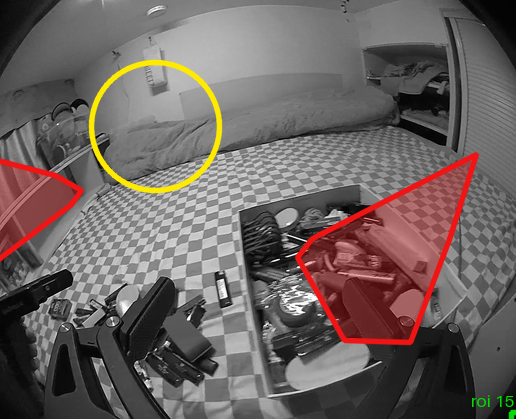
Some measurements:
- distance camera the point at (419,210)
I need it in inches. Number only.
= 16.4
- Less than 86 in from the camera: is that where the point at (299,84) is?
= Yes.
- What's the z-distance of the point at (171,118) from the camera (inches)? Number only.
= 44.2
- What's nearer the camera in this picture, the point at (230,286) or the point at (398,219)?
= point at (398,219)
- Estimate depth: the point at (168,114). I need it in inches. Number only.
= 43.4
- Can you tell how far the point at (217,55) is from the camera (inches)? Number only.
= 36.2
